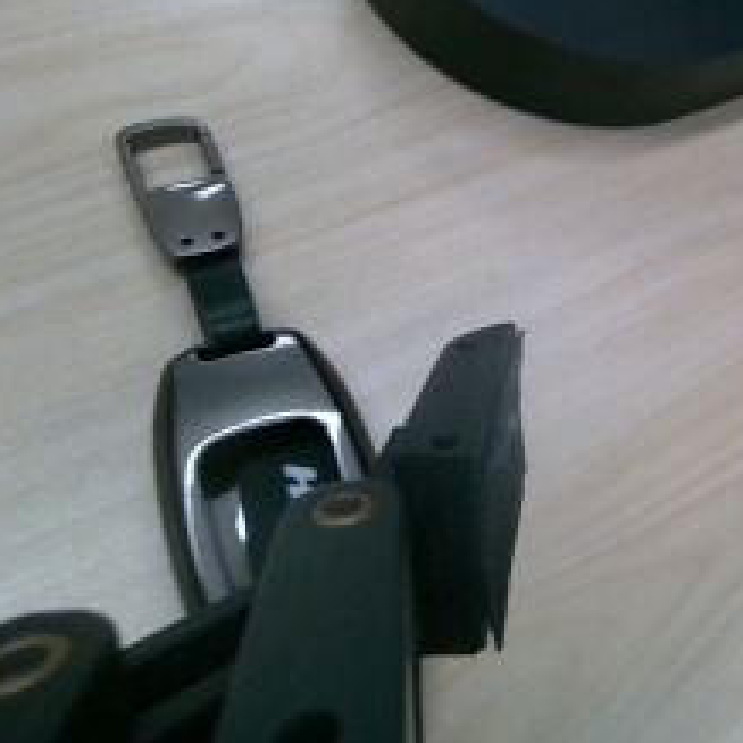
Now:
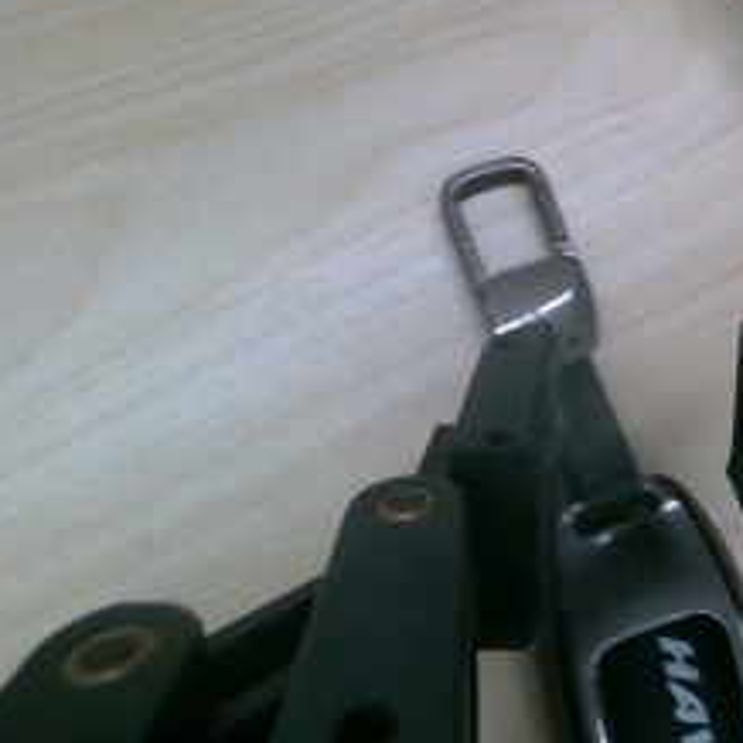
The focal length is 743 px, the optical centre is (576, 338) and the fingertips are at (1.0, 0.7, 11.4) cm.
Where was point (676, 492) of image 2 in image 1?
[293, 335]
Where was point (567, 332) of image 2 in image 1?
[213, 227]
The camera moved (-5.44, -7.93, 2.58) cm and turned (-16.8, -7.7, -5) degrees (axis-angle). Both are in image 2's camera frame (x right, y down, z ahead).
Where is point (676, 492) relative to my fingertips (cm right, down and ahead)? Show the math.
Match in image 1: (293, 335)
Lens distortion: small
Without the rotation = (293, 335) rotated by (16.8, 7.7, 5) degrees = (403, 94)
Parallax in y = 94 − 492 = -398 px
Pixels from centre = 94 − 338 = -244 px
Depth = (focal length × move down − pixels from centre × move ahead) / parallax = (743 × (-7.93) − (-244) × 2.58) / (-398) = (-5891.99 − (-629.52)) / (-398) = -5262.47 / (-398) = 13.2 cm
Right of the camera = (x − centre x) × depth / focal length = (676 − 576) × 13.2 / 743 = 1.8 cm
Down from the camera = (y − centre y) × depth / focal length = (492 − 338) × 13.2 / 743 = 2.7 cm
From the fingertips = (right, down, depth) − fingertips = (1.8, 2.7, 13.2) − (1.0, 0.7, 11.4) = (0.8, 2.0, 1.8) cm
Would the fingertips close on that exact spot? no
